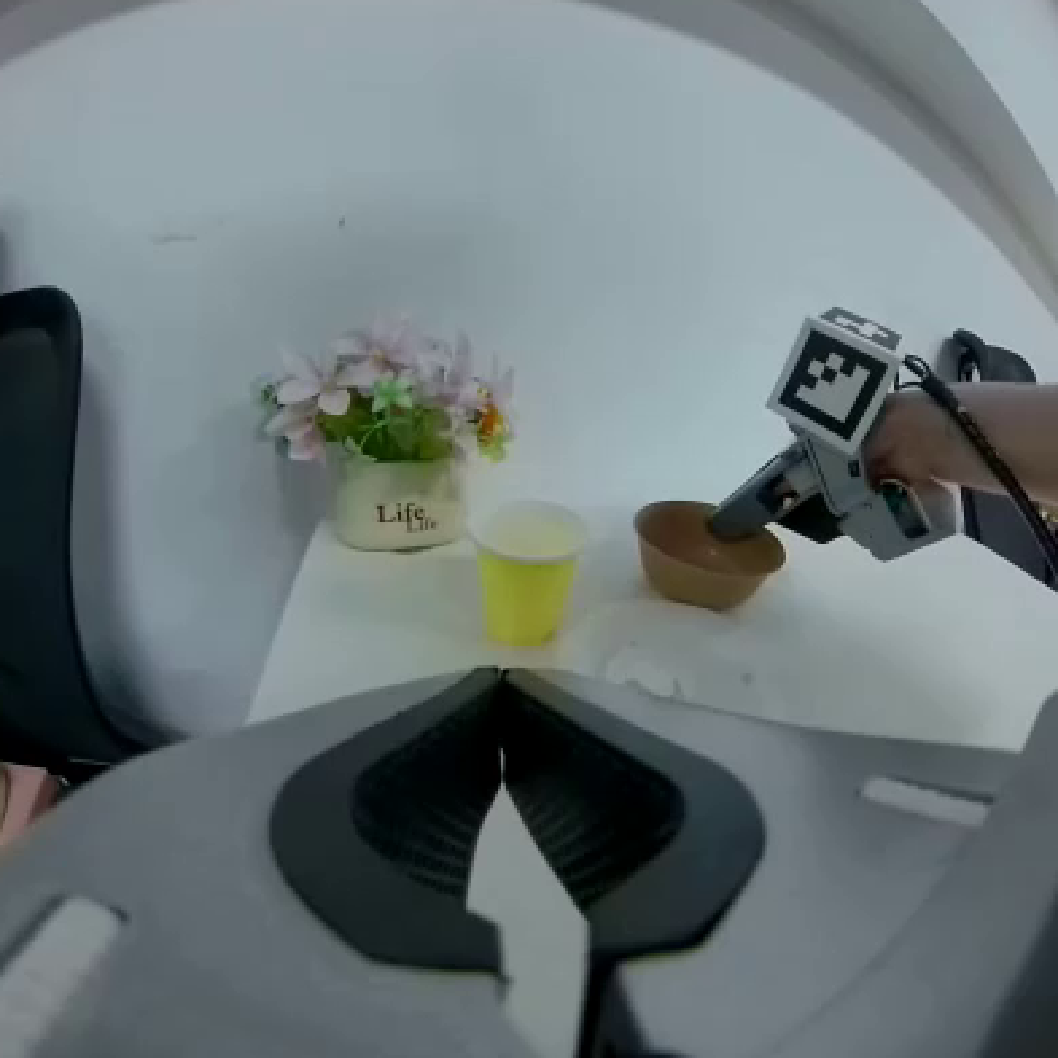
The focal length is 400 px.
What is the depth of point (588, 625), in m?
0.26
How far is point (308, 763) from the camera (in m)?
0.06
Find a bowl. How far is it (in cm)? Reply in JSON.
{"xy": [706, 555], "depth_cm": 31.8}
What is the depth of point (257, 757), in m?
0.06
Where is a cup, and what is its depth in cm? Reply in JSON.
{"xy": [529, 574], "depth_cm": 22.2}
